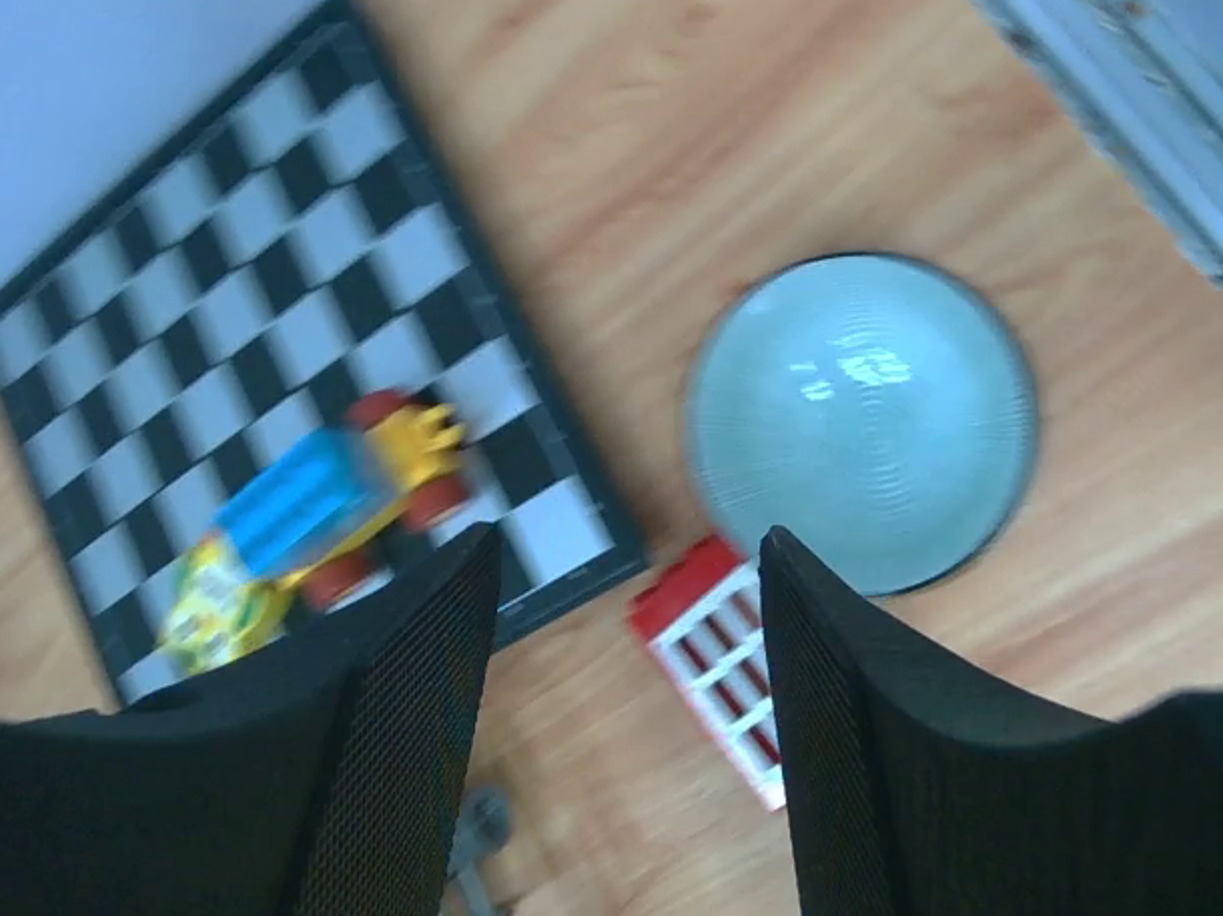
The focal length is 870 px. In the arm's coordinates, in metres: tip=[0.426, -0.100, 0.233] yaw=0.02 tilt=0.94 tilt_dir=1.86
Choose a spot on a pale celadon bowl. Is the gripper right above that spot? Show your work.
Pale celadon bowl: pixel (863, 419)
Spot straight below the gripper: (804, 495)
Offset right in the picture ~ 0.021 m
Offset up in the picture ~ 0.026 m
Picture right, in the arm's axes = (cos(yaw), sin(yaw)) = (cos(0.02), sin(0.02)) = (1.000, 0.020)
Picture up, in the arm's axes = (-sin(yaw), cos(yaw)) = (-0.020, 1.000)
Move = offset right * picture right + offset up * picture up = 0.021 * (1.000, 0.020) + 0.026 * (-0.020, 1.000) = (0.020, 0.026) m
New position = tip + move = (0.426, -0.100) + (0.020, 0.026) = (0.446, -0.074) m
Distance to move = sqrt(0.020**2 + 0.026**2) = 0.033 m
Lined up (within 0.02 m)? 0.033 >= 0.02, so no
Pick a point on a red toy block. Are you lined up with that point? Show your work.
Red toy block: pixel (712, 656)
Spot straight below the gripper: (804, 495)
Offset right in the picture ~ -0.040 m
Offset up in the picture ~ -0.066 m
Picture right, in the arm's axes = (cos(yaw), sin(yaw)) = (cos(0.02), sin(0.02)) = (1.000, 0.020)
Picture up, in the arm's axes = (-sin(yaw), cos(yaw)) = (-0.020, 1.000)
Move = offset right * picture right + offset up * picture up = -0.040 * (1.000, 0.020) + (-0.066) * (-0.020, 1.000) = (-0.039, -0.067) m
New position = tip + move = (0.426, -0.100) + (-0.039, -0.067) = (0.387, -0.167) m
Distance to move = sqrt((-0.039)**2 + (-0.067)**2) = 0.078 m
Lined up (within 0.02 m)? 0.078 >= 0.02, so no
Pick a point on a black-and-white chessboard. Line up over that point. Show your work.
Black-and-white chessboard: pixel (221, 335)
Spot straight below the gripper: (804, 495)
Offset right in the picture ~ -0.304 m
Offset up in the picture ~ 0.072 m
Picture right, in the arm's axes = (cos(yaw), sin(yaw)) = (cos(0.02), sin(0.02)) = (1.000, 0.020)
Picture up, in the arm's axes = (-sin(yaw), cos(yaw)) = (-0.020, 1.000)
Move = offset right * picture right + offset up * picture up = -0.304 * (1.000, 0.020) + 0.072 * (-0.020, 1.000) = (-0.305, 0.066) m
New position = tip + move = (0.426, -0.100) + (-0.305, 0.066) = (0.121, -0.034) m
Distance to move = sqrt((-0.305)**2 + 0.066**2) = 0.312 m
Lined up already (within 0.02 m)? 0.312 >= 0.02, so no
